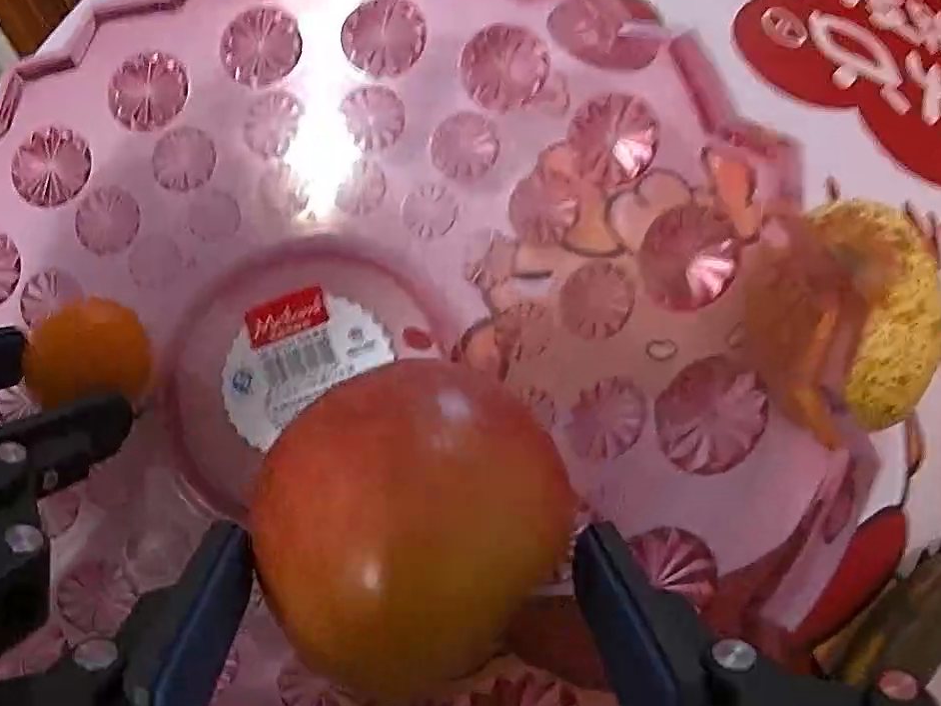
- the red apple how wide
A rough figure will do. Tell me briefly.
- Looks like 0.05 m.
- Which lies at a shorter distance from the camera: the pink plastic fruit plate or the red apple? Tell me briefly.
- Going with the red apple.
